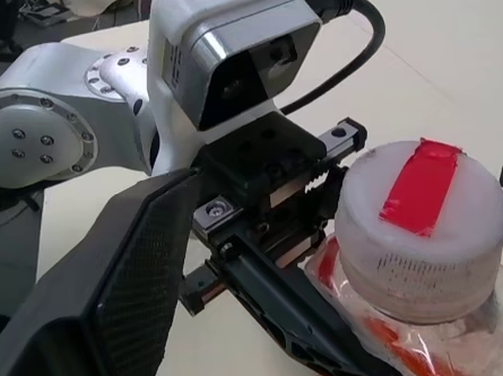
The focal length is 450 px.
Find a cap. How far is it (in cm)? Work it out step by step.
Pixel: (432, 276)
Edge pixels: (337, 213), (500, 249)
Size in the image = sqrt((500 - 337)^2 + (249 - 213)^2) = 167 px
Real size: about 3.6 cm
Distance = focal length * real size / size in the image = 450 * 3.6 / 167 = 9.7 cm
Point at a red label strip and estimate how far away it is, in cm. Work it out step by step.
Pixel: (412, 207)
Edge pixels: (399, 176), (446, 195)
Size in the image = sqrt((446 - 399)^2 + (195 - 176)^2) = 51 px
Real size: about 1.1 cm
Distance = focal length * real size / size in the image = 450 * 1.1 / 51 = 9.7 cm
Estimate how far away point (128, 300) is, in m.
0.064
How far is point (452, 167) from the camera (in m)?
0.104
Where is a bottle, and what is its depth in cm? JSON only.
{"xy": [409, 267], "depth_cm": 9.2}
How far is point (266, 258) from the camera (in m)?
0.142
